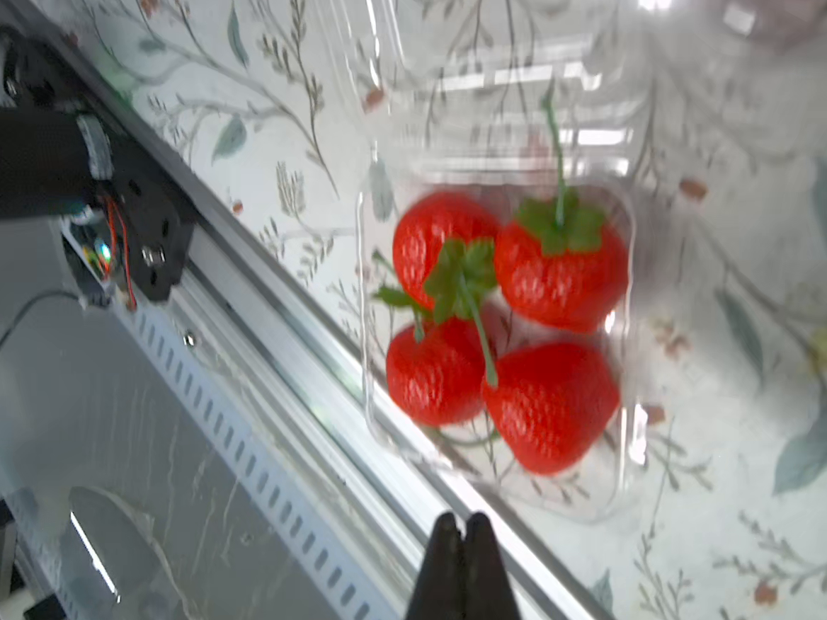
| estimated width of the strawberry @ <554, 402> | 4.0 cm |
